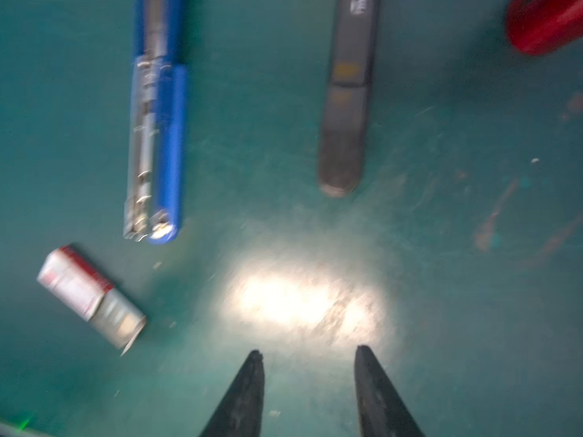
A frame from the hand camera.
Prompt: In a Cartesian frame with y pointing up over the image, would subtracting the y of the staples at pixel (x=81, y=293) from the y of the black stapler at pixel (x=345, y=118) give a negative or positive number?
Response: Positive

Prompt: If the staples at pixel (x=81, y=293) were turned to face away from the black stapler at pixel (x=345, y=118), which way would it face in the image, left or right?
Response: Left

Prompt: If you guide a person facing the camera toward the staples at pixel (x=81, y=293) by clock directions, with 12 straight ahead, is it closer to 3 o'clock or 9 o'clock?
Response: 3 o'clock

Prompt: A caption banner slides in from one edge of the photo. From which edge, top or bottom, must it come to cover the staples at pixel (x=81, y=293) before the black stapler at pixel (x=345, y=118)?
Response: Bottom

